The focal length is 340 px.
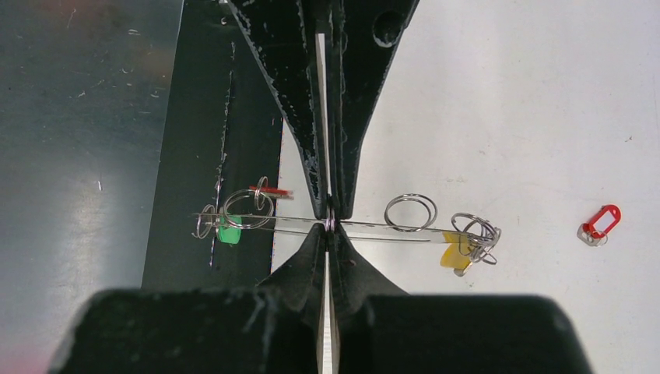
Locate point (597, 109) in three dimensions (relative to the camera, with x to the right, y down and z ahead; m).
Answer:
(0.315, -0.095, 0.393)

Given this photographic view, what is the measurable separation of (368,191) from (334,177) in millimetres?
241

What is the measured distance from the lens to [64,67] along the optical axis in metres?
0.368

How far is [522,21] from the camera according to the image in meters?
0.405

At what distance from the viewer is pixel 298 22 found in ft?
0.277

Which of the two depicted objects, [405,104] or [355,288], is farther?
[405,104]

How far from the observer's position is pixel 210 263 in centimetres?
34.6

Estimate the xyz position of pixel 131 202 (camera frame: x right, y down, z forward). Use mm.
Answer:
(-210, 14, 351)

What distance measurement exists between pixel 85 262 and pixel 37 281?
0.050 metres

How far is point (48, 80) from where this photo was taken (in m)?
0.365

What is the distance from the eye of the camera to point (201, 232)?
1.149 ft

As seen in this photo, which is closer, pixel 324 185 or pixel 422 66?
pixel 324 185

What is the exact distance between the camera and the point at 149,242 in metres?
0.346

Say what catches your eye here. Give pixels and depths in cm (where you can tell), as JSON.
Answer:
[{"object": "keys", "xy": [475, 238]}, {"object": "red tag", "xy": [273, 189], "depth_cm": 36.0}, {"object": "keyring", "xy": [411, 228]}]

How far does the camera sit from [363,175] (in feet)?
1.202

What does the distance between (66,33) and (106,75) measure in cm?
6.8

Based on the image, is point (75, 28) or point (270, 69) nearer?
point (270, 69)

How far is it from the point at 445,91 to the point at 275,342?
0.399 metres
